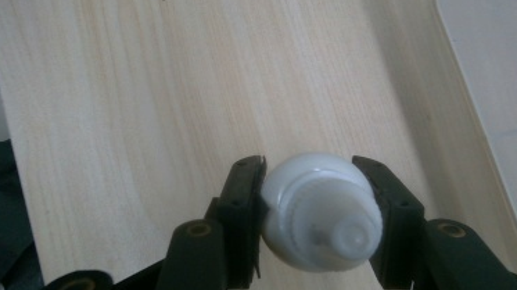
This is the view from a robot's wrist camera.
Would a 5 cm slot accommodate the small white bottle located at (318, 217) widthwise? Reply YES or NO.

YES

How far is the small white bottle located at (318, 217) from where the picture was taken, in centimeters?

About 6.8 cm

